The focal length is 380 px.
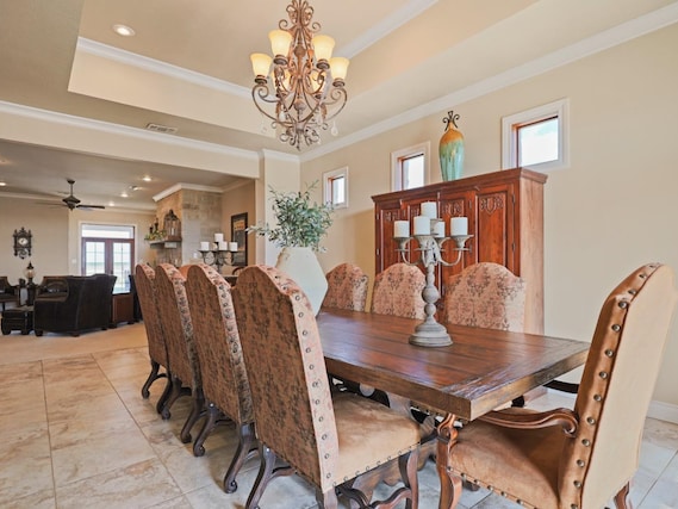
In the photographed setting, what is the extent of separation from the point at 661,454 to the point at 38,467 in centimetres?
351

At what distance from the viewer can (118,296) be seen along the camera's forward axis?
6967 millimetres

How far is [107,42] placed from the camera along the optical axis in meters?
3.93

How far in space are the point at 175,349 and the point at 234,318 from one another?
3.37 ft

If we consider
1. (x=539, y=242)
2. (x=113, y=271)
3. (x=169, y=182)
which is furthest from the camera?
(x=113, y=271)

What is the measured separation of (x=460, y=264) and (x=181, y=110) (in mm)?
3664

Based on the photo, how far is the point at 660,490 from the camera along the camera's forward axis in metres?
1.78

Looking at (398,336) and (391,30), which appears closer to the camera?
(398,336)

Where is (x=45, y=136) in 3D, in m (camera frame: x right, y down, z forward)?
(-3.41, -1.37, 4.55)

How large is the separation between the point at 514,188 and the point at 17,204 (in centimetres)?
1166

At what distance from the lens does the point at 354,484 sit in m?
1.59

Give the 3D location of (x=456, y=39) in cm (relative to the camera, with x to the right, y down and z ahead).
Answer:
(97, -176, 308)

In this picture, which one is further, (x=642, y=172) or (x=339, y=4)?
(x=339, y=4)

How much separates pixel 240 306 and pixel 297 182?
16.7ft

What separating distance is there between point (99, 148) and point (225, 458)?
4324mm

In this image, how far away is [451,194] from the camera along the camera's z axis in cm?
354

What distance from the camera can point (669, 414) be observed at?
8.52 ft

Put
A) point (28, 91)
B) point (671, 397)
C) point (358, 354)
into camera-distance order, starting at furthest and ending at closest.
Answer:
point (28, 91)
point (671, 397)
point (358, 354)

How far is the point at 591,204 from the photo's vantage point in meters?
3.01

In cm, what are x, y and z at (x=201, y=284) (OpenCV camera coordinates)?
(-69, 15, 193)

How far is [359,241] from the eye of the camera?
5.26 metres

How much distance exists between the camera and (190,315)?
2332 millimetres

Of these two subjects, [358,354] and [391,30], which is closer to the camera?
[358,354]
